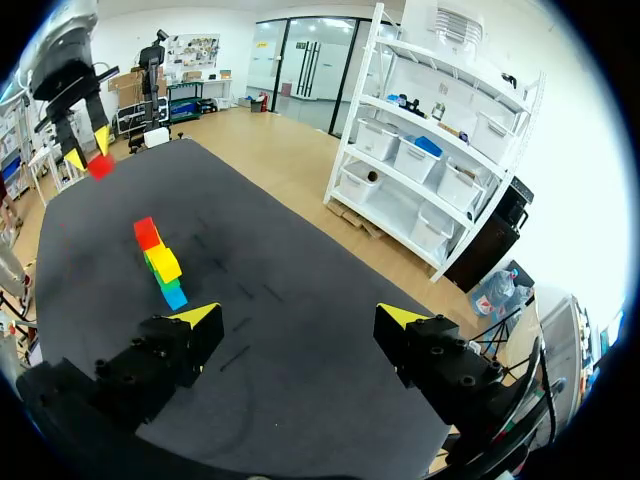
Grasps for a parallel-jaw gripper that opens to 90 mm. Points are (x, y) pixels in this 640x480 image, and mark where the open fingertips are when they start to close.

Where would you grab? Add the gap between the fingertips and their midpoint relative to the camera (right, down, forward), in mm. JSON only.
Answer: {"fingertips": [[138, 258], [170, 241]], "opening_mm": 55, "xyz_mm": [-212, 24, 238]}

